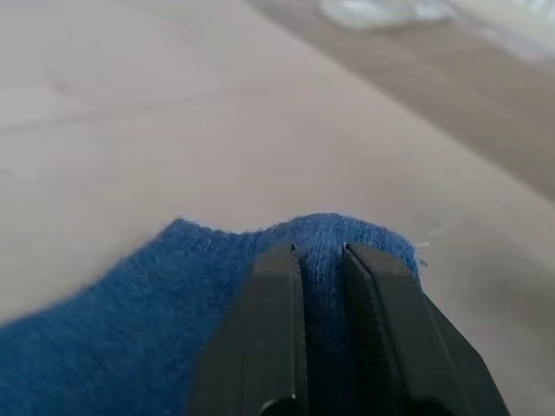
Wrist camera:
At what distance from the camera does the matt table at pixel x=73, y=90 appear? 8 in
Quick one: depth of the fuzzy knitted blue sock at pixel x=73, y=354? 4 in
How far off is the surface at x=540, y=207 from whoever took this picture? 9 in
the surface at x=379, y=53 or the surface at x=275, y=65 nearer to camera the surface at x=275, y=65
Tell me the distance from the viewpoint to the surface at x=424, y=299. 3 in
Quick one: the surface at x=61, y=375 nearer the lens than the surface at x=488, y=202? yes
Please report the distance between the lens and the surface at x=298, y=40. 13 in
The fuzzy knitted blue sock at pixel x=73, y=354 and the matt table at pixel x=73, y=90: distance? 5 in
